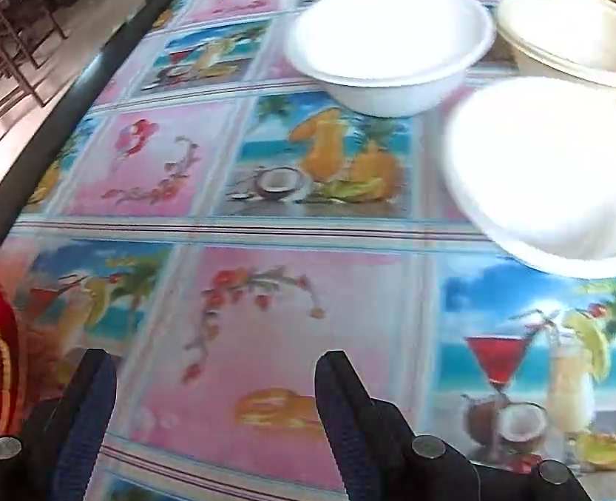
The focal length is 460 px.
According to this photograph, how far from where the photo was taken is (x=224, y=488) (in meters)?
0.187

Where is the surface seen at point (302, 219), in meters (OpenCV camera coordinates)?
(-0.003, -0.019, 0.274)

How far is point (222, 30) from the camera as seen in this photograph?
453 millimetres

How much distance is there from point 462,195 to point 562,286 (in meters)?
0.078

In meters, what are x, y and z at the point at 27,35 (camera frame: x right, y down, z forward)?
(-2.030, -1.652, 2.660)

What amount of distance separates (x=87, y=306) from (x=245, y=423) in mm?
136

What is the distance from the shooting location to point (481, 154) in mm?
250

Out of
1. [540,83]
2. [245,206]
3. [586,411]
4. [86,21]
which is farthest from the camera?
[86,21]

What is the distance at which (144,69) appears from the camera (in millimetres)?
441

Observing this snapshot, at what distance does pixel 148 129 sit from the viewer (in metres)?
0.368

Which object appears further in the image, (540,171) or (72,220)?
(72,220)

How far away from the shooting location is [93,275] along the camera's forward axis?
0.925 feet

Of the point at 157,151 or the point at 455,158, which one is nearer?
the point at 455,158

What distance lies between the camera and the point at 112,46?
1.659 feet

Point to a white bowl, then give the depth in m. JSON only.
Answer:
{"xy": [389, 47], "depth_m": 0.336}

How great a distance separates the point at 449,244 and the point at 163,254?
6.89 inches

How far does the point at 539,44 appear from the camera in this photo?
31.4 cm

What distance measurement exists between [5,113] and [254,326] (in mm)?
2819
